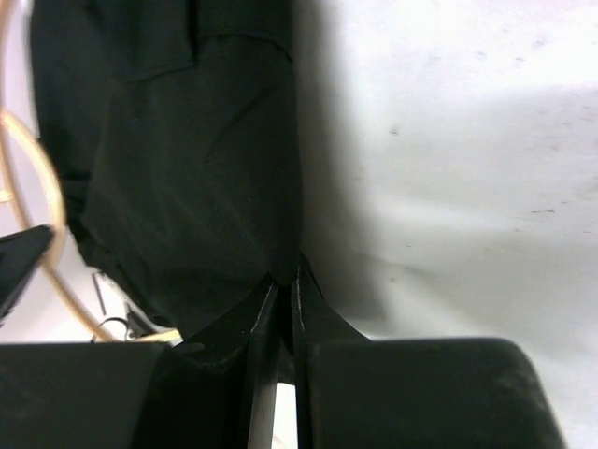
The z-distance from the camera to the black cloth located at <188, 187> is 19.5 cm.
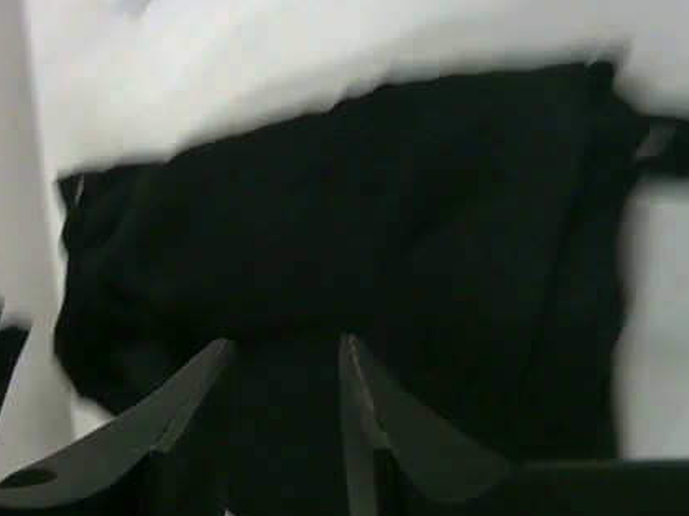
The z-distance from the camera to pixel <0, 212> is 70.8 cm.
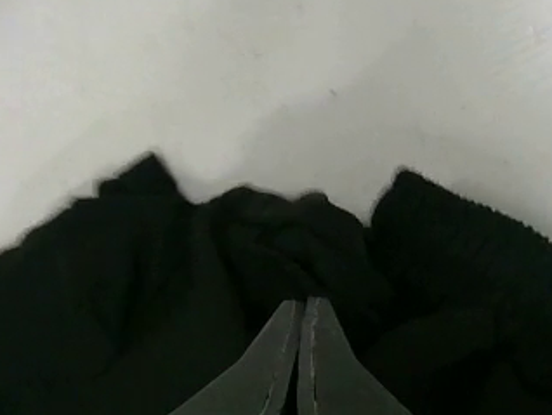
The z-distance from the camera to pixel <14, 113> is 45.4 cm.
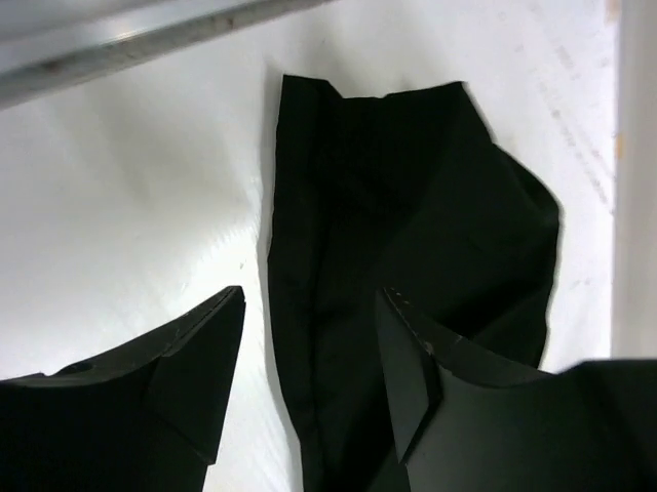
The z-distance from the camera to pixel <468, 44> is 23.1 cm.
